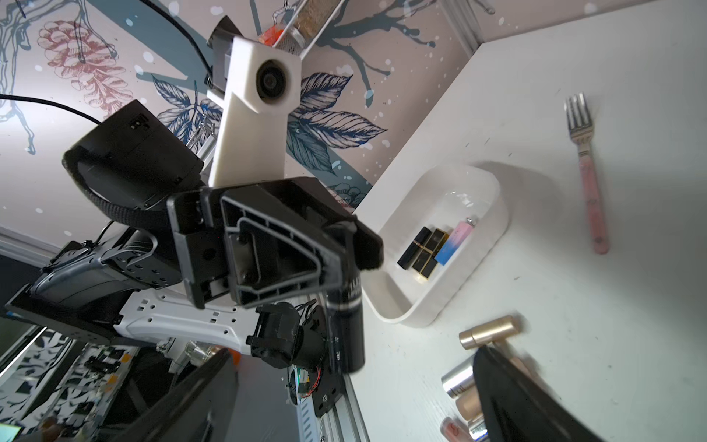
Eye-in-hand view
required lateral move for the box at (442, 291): right
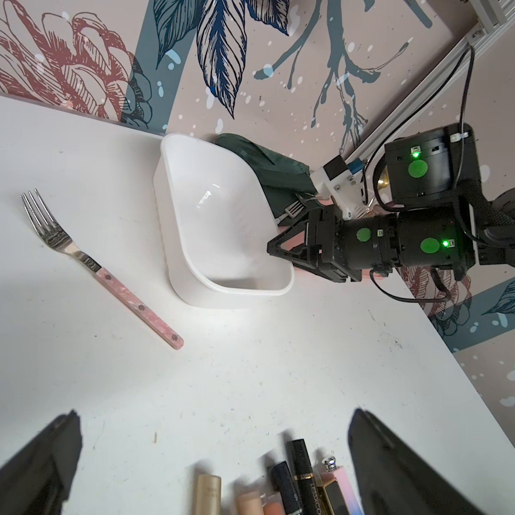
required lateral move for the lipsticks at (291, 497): right
